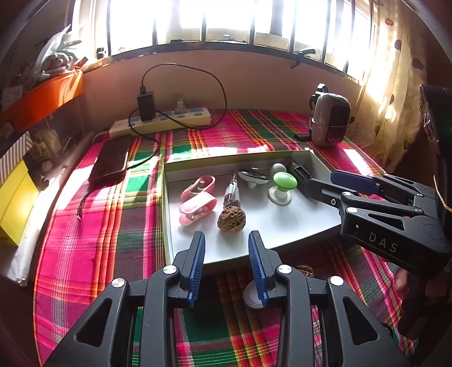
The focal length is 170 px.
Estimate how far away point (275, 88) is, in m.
0.481
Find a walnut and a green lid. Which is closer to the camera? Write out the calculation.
Walnut: at (231, 219), depth ≈ 17.6 cm
Green lid: at (284, 180), depth ≈ 21.6 cm
Depths: 17.6 < 21.6
Closer to the camera: walnut
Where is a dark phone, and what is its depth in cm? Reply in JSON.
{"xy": [110, 166], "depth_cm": 25.3}
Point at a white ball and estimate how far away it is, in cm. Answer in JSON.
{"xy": [276, 167], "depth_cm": 24.8}
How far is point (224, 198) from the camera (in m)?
0.223
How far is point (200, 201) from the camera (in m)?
0.195
